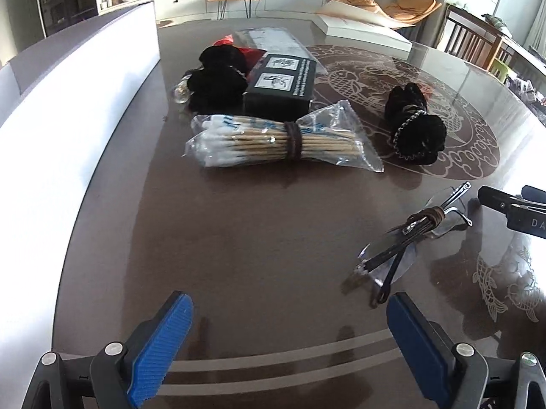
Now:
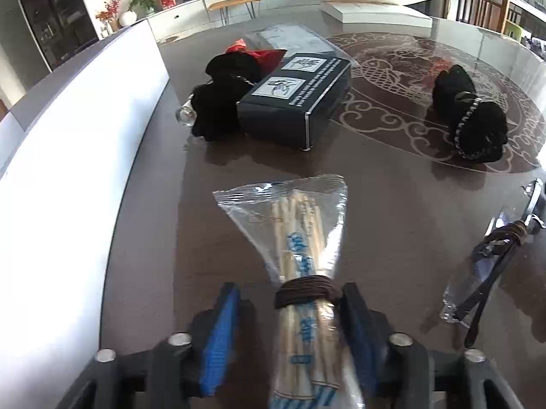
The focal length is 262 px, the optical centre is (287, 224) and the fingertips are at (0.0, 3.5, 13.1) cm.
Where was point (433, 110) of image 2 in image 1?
[383, 118]
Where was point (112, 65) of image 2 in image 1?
[116, 38]
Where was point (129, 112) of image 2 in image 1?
[119, 85]
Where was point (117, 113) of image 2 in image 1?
[109, 85]
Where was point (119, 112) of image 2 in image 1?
[110, 84]
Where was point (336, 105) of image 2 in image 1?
[307, 101]
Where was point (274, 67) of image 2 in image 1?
[255, 63]
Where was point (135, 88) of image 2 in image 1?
[129, 64]
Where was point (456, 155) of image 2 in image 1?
[394, 155]
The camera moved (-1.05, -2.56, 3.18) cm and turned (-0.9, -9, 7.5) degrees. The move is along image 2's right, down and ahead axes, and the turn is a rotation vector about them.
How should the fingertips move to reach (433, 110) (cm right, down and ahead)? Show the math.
Same point in image 1: (383, 118)
Lens distortion: too large to triangulate
Depth by eye ≈ 20.3 cm
Right of the camera ≈ 13.9 cm
Down from the camera ≈ -10.9 cm
Offset = (right, down, depth) - fingertips = (13.9, -10.9, 20.3) - (0.0, 3.5, 13.1) = (13.9, -14.4, 7.2) cm
Would the fingertips close on that exact spot? no
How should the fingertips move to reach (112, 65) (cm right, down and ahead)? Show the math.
Same point in image 1: (116, 38)
Lens distortion: too large to triangulate
Depth by eye ≈ 15.9 cm
Right of the camera ≈ -15.3 cm
Down from the camera ≈ -14.0 cm
Offset = (right, down, depth) - fingertips = (-15.3, -14.0, 15.9) - (0.0, 3.5, 13.1) = (-15.3, -17.5, 2.8) cm
Would the fingertips close on that exact spot? no
